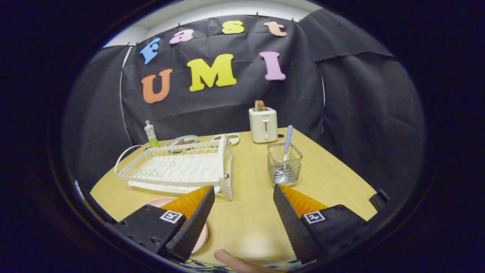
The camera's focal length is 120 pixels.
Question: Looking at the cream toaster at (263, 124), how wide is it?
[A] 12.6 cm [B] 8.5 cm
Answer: [A]

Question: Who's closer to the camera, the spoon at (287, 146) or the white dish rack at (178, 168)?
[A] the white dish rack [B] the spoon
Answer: [B]

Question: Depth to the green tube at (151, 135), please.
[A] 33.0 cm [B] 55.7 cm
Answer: [B]

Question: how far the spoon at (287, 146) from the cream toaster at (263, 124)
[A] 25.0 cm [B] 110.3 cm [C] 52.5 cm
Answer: [A]

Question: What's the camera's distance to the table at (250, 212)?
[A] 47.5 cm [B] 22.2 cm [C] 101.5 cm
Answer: [B]

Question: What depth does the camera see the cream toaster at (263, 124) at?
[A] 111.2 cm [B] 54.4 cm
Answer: [B]

